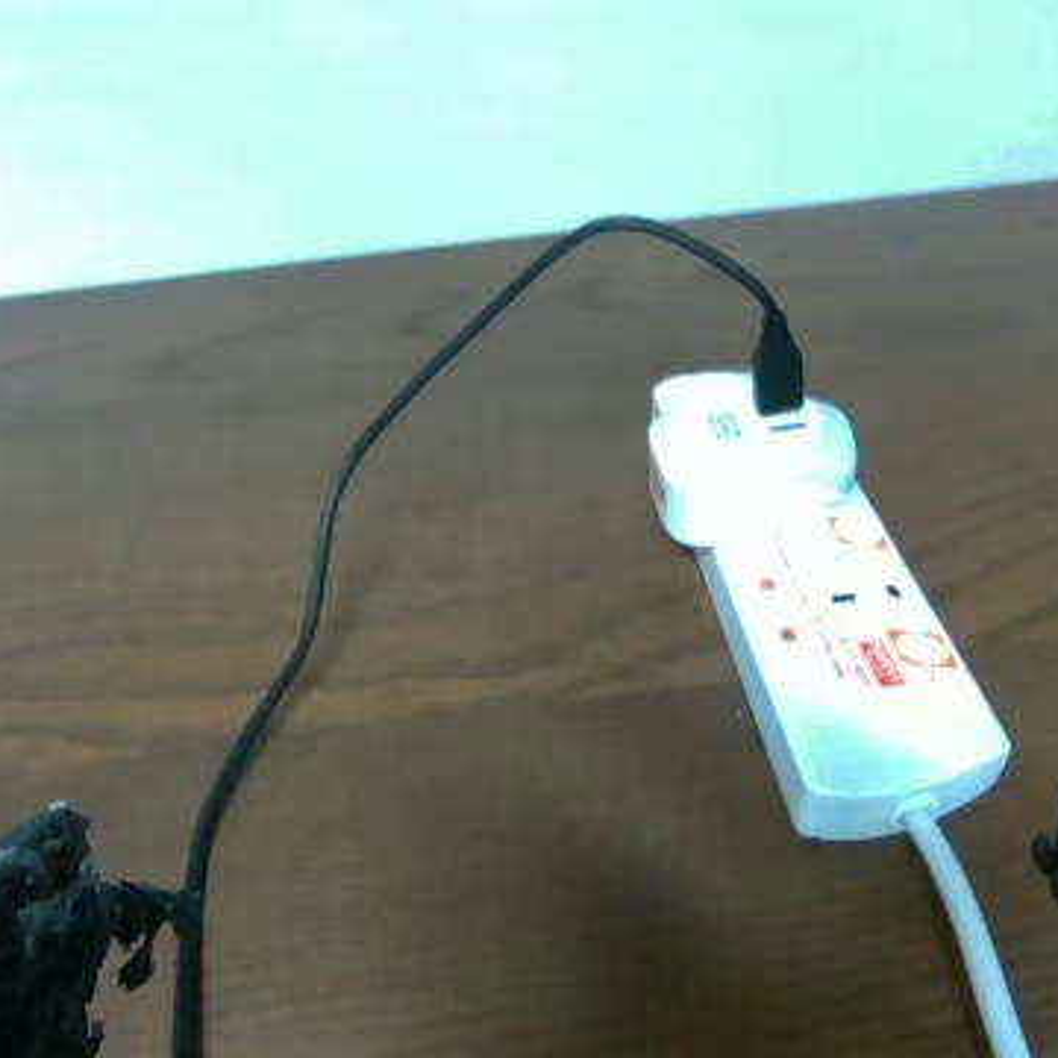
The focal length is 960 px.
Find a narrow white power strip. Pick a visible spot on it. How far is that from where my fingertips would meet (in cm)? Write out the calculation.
Where the fingertips would meet: at (542, 875), depth: about 9.5 cm
Narrow white power strip: at (883, 733), depth: about 26.9 cm
Forward = object depth - fingertip depth = 26.9 - 9.5 = 17.4 cm
Right of the fingertips: about 9.6 cm
Down from the fingertips: about 2.4 cm
Distance = sqrt(forward^2 + right^2 + down^2) = sqrt(17.4^2 + 9.6^2 + 2.4^2) = 20.0 cm
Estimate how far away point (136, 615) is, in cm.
35.6
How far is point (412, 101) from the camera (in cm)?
52.8
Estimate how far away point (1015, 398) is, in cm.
42.7
